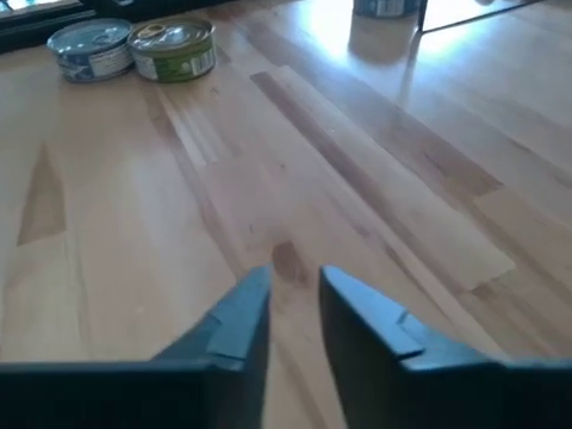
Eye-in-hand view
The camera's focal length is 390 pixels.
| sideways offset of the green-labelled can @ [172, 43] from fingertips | Left: 9.9 centimetres |
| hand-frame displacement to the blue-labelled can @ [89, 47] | Left: 18.3 centimetres / up: 7.9 centimetres / forward: 31.7 centimetres |
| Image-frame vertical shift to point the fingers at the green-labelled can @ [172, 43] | Up |
